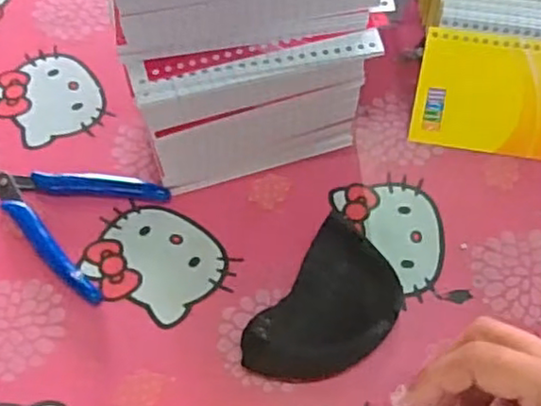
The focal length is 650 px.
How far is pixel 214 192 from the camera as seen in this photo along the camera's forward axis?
436 millimetres

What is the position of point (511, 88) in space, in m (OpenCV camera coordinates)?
(0.158, -0.075, 0.421)

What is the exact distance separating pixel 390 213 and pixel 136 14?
8.09 inches

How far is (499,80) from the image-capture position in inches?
16.55

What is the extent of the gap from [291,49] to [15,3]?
29.8 centimetres

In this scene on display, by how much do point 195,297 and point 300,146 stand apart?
0.123 metres

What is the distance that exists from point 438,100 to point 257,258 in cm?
16.2

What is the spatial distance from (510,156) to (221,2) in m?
0.234

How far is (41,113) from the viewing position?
1.563 ft

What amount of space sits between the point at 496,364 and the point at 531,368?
0.52 inches

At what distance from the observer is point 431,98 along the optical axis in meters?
0.436

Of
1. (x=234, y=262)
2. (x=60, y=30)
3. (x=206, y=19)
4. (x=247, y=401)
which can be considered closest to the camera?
(x=206, y=19)

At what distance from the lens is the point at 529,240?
40.9 centimetres

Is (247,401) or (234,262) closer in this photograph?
(247,401)

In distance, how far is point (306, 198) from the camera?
432mm

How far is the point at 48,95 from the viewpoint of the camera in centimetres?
48.4

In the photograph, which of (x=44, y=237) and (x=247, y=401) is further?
(x=44, y=237)

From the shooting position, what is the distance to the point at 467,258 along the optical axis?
1.334 feet

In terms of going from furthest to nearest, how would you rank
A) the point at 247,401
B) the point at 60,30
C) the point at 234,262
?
1. the point at 60,30
2. the point at 234,262
3. the point at 247,401

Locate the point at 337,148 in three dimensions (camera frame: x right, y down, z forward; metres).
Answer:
(0.046, -0.038, 0.448)

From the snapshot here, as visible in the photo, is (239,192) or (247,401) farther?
(239,192)

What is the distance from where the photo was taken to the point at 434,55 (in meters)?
0.419

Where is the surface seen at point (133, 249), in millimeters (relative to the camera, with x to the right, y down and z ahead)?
(-87, 30, 420)
